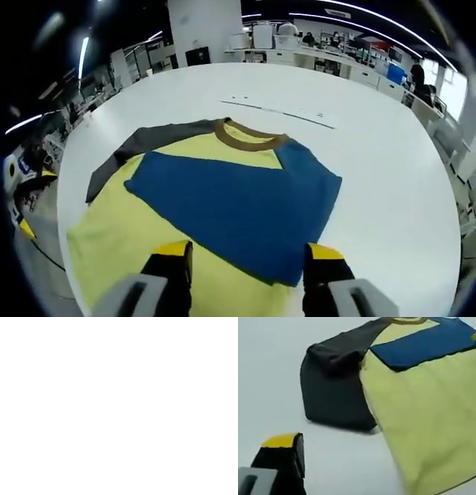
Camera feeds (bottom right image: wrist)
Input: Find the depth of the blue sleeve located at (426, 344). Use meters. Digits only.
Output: 0.33
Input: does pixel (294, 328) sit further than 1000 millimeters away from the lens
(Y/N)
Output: N
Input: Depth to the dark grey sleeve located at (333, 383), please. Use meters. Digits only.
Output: 0.29
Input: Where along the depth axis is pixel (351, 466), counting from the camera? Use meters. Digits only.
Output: 0.20
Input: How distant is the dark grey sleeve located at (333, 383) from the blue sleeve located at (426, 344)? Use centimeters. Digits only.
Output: 22
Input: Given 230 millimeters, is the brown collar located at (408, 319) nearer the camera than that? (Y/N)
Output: N
